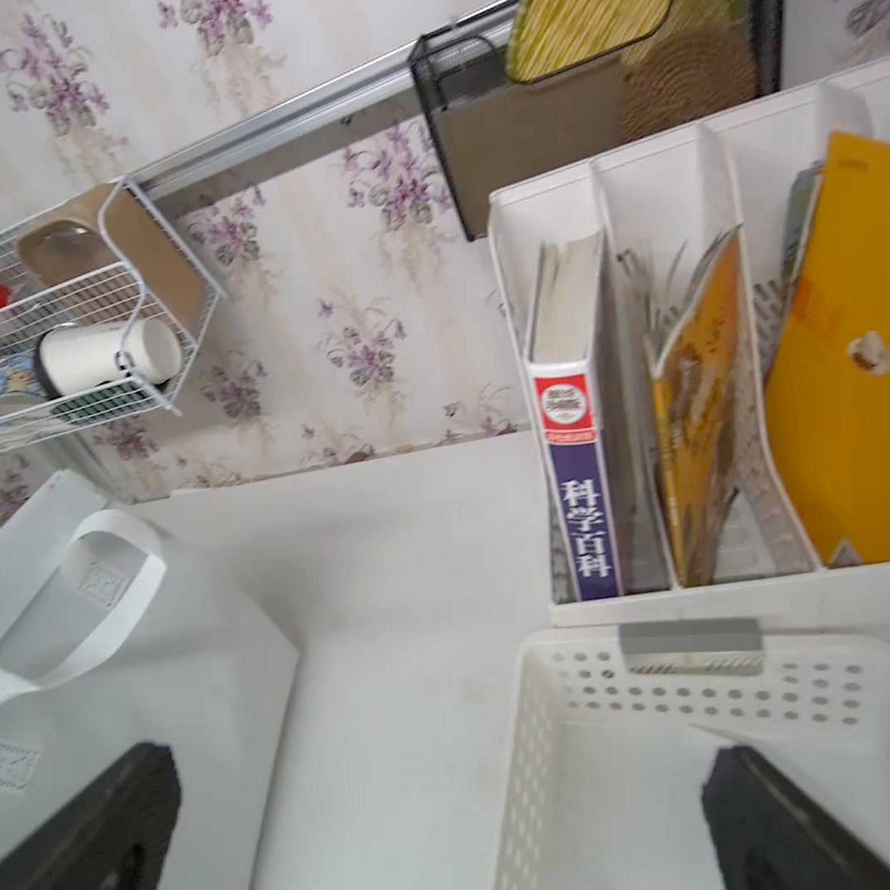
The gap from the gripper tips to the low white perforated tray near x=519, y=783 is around 26.8 centimeters.
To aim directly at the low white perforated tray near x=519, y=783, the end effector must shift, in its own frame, down.
